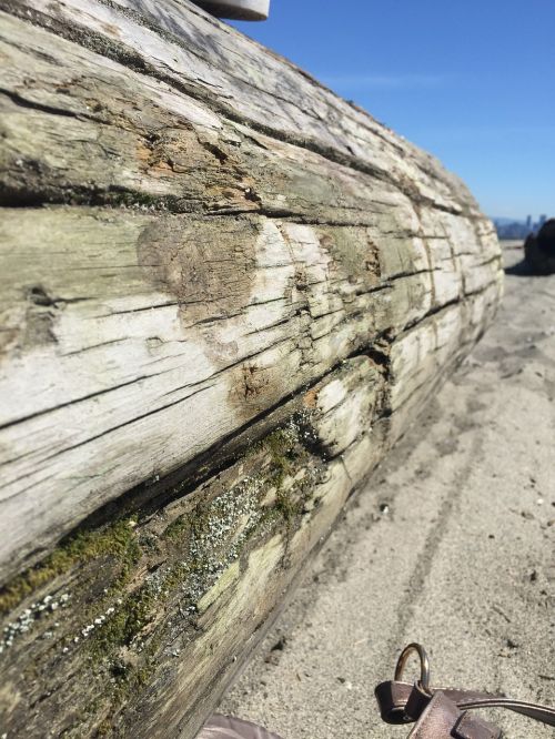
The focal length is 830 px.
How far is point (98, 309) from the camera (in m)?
0.381
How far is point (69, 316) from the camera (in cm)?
36.9
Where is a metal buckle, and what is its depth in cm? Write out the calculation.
Pixel: (422, 665)
Opposite edges: (406, 647), (429, 695)
Span in the image = √((429 − 406)² + (695 − 647)²) = 53 px
Real span ≈ 2.8 cm
Depth = focal length × real span ÷ span in the image = 830 × 2.8 ÷ 53 = 43.8 cm
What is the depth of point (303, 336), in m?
0.535
